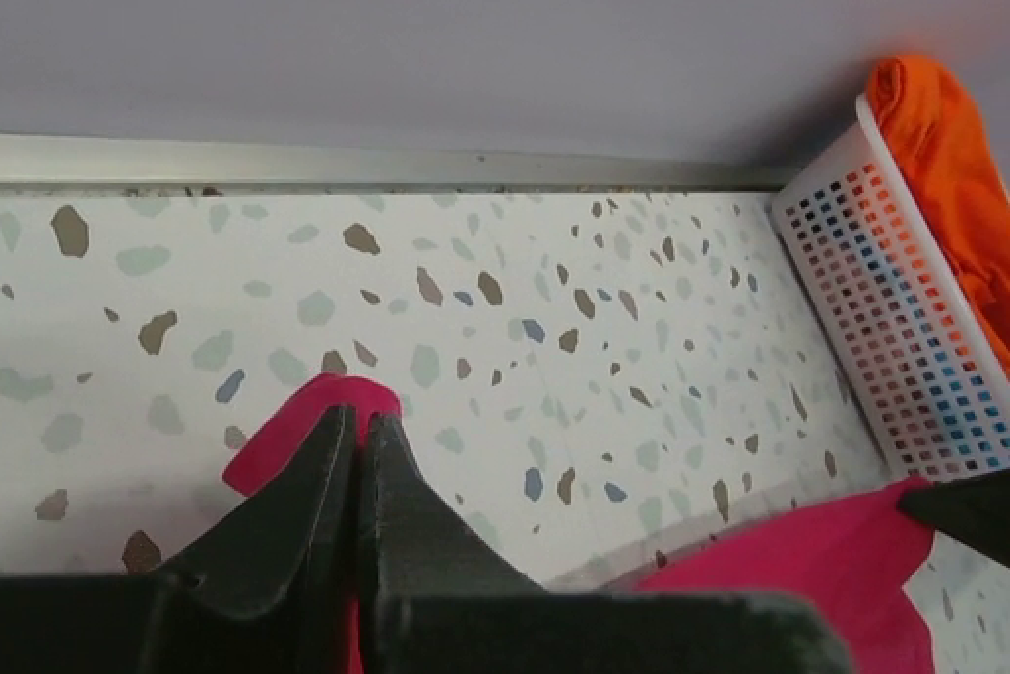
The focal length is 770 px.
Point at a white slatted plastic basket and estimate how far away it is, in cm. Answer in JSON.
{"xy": [940, 404], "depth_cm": 51.9}
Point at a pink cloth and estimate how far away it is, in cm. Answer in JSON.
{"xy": [849, 552], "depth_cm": 44.8}
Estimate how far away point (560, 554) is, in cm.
35.3
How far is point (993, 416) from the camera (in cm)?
49.0
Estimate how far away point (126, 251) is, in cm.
28.7
